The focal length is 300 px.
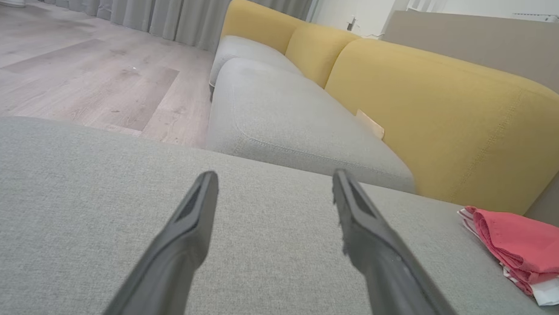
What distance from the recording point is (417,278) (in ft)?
0.214

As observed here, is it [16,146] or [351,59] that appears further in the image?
[351,59]

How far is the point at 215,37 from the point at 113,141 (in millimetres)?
3500

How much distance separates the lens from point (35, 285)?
199 millimetres

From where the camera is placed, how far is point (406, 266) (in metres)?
0.068

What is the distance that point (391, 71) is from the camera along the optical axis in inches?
46.17

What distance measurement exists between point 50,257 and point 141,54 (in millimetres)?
2508

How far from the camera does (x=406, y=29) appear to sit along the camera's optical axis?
167.2 cm

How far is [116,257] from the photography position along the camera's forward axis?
23.9 centimetres

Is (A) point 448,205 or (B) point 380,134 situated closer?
(A) point 448,205

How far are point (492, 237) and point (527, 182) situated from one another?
1.618 feet

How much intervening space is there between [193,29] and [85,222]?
12.099 feet

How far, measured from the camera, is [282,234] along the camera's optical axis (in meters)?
0.329

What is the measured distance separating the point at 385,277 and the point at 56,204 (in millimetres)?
306

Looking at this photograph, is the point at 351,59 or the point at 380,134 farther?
the point at 351,59

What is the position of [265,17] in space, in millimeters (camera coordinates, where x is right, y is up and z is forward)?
(-133, 1304, 2719)

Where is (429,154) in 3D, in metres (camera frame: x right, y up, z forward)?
(0.444, 0.008, 0.882)

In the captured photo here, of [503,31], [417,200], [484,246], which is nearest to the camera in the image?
[484,246]

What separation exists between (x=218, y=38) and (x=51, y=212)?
12.048 ft

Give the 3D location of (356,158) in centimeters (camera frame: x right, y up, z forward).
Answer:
(20.2, -0.2, 78.0)

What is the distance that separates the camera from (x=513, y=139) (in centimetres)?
72.4

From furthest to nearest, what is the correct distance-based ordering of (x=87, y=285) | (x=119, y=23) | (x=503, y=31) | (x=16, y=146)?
(x=119, y=23)
(x=503, y=31)
(x=16, y=146)
(x=87, y=285)

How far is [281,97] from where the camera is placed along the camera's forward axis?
1.004m
